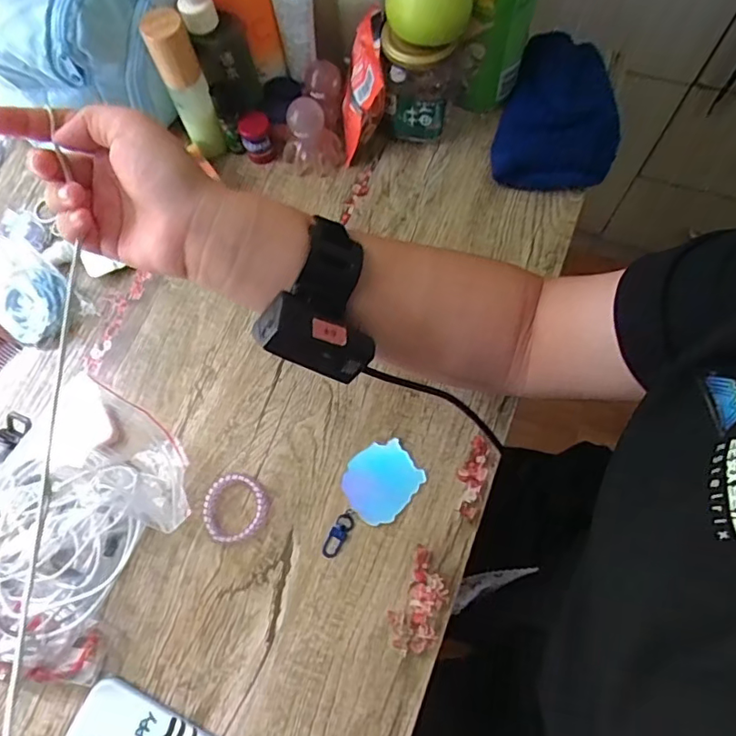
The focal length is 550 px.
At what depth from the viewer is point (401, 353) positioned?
37.1cm

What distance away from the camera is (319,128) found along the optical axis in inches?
20.10

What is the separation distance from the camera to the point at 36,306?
48.1cm

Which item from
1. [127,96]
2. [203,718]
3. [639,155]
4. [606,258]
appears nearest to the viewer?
[203,718]

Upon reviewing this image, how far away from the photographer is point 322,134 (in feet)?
1.690

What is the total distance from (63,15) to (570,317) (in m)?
0.429

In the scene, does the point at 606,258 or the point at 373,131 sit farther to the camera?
the point at 606,258

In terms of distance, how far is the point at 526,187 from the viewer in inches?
20.29

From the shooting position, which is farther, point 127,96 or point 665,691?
point 127,96

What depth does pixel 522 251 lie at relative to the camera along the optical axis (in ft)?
1.630

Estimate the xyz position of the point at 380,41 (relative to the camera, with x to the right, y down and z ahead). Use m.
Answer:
(0.010, -0.278, 0.468)

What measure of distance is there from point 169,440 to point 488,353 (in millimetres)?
247

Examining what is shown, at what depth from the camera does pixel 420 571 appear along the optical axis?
41.1 centimetres

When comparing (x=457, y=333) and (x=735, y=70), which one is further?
(x=735, y=70)

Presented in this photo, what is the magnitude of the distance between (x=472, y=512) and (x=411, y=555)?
0.057m

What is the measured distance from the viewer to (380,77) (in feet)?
1.534

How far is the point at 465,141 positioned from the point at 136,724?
555mm

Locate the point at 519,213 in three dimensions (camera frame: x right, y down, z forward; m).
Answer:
(0.139, -0.142, 0.507)

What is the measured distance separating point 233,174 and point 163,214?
0.256m

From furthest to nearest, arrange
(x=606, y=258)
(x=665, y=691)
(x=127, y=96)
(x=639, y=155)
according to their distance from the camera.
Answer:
(x=606, y=258)
(x=639, y=155)
(x=127, y=96)
(x=665, y=691)

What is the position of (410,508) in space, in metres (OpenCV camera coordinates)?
(0.033, 0.108, 0.426)

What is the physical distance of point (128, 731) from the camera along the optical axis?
376 millimetres

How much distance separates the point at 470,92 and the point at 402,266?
0.280 metres
